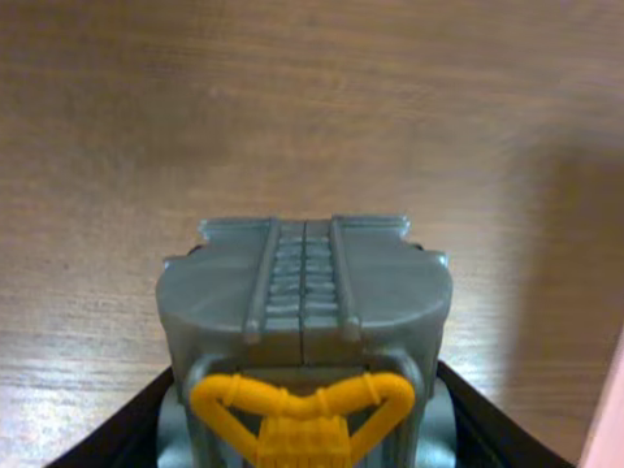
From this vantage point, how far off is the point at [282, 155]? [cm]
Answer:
21.1
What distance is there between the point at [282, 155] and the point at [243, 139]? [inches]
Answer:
0.8
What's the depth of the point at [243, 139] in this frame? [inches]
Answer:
8.2
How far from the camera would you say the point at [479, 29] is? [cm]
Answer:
19.8
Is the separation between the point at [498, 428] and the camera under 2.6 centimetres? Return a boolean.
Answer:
false
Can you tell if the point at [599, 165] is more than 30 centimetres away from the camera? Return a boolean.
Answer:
false
